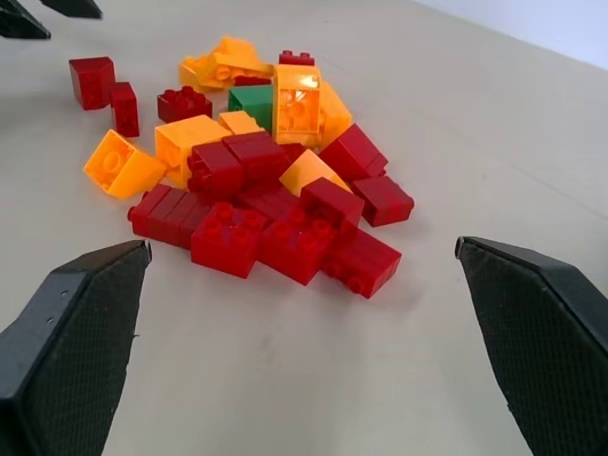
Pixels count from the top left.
Operator: How far back from the lens is the point at column 313, row 311?
Robot: 22.0 cm.
Operator: What's the distance to the point at column 522, row 314 from the camera position?
Robot: 7.8 cm.
Operator: At what distance from the camera does the point at column 14, row 6 appear?
Robot: 30.9 cm.
